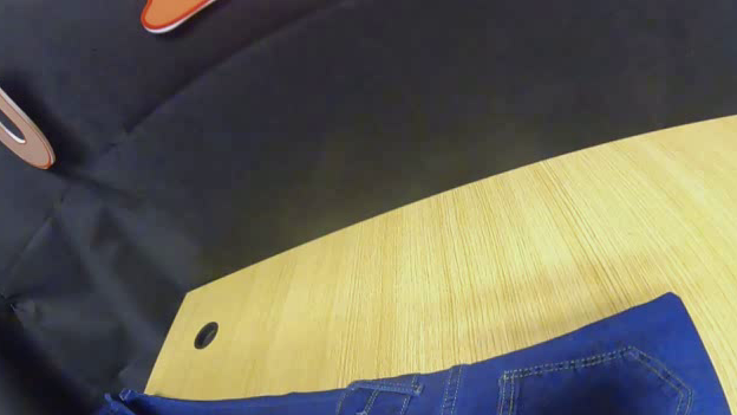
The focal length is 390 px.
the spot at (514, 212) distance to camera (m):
0.431
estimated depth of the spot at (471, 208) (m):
0.477
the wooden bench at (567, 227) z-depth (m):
0.369
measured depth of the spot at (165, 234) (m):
0.583
